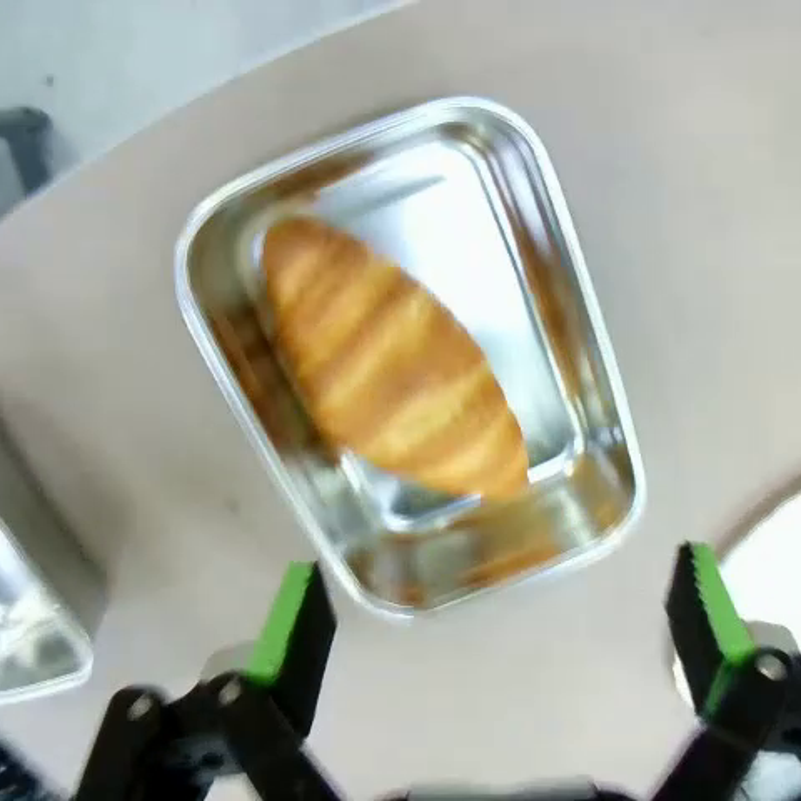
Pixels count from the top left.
The real width of the bread at (389,357) is roughly 6.7 centimeters.
In real life, the bread at (389,357) is about 12.9 centimeters long.
